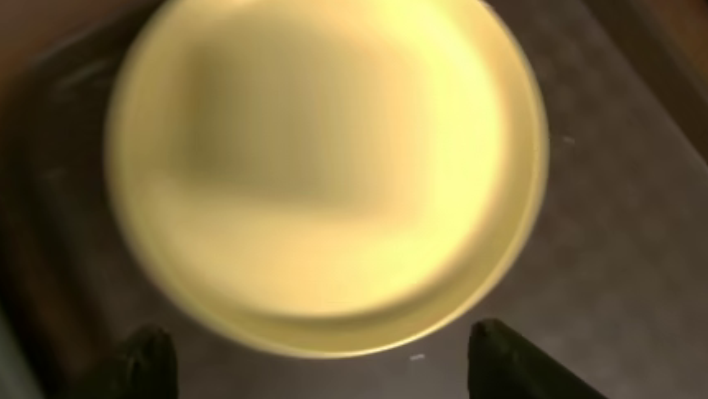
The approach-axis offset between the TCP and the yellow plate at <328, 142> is 15.4 cm.
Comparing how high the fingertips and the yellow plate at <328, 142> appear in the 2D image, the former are lower.
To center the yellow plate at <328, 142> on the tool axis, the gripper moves 0.7 cm right and 3.0 cm down.
